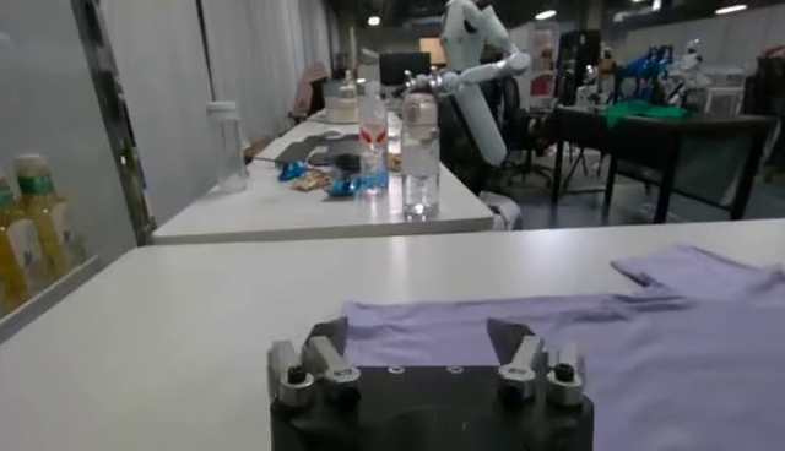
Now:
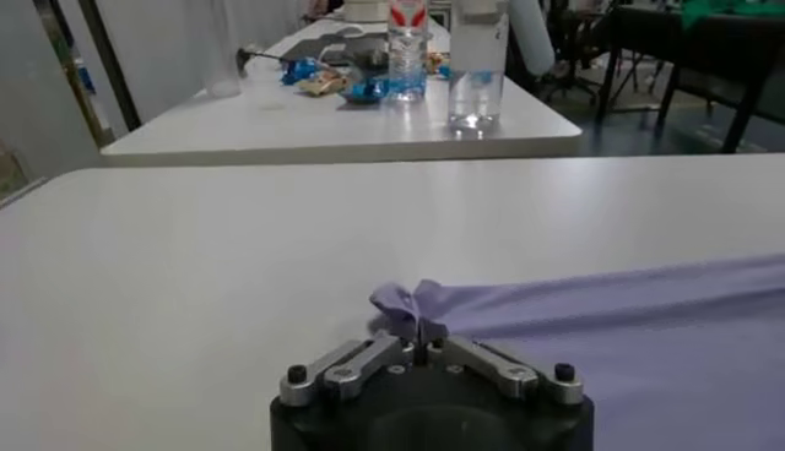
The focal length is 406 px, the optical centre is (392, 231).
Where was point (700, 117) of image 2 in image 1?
[641, 196]
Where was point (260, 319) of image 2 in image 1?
[282, 324]
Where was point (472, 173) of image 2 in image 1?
[415, 243]
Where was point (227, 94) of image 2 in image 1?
[235, 190]
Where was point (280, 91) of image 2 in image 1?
[277, 186]
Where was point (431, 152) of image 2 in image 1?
[389, 230]
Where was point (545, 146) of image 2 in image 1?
[469, 224]
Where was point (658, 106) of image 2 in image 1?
[604, 187]
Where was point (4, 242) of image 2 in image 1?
[110, 291]
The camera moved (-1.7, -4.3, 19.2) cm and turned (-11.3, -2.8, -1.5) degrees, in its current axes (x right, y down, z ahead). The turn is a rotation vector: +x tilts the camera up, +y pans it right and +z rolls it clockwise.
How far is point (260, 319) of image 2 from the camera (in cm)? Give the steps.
In image 1: (282, 324)
Lens distortion: small
With the camera's turn undone = (282, 324) rotated by (11.3, 2.8, 1.5) degrees = (304, 239)
Parallax in y = 239 - 319 = -80 px
Pixels from centre = 239 - 231 = 8 px
Depth = (focal length * move down - pixels from centre * move ahead) / parallax = (406 * (-4.3) - 8 * 19.2) / (-80) = (-1745.8 - 153.6) / (-80) = -1899.4 / (-80) = 23.7 cm
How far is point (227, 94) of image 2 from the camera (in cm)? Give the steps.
In image 1: (235, 190)
Lens distortion: small
With the camera's turn undone = (235, 190) rotated by (11.3, 2.8, 1.5) degrees = (254, 104)
Parallax in x = 254 - 227 = 27 px
Pixels from centre = 254 - 392 = -138 px
Depth = (focal length * move right - pixels from centre * move ahead) / parallax = (406 * (-1.7) - (-138) * 19.2) / 27 = (-690.2 - (-2649.6)) / 27 = 1959.4 / 27 = 72.6 cm
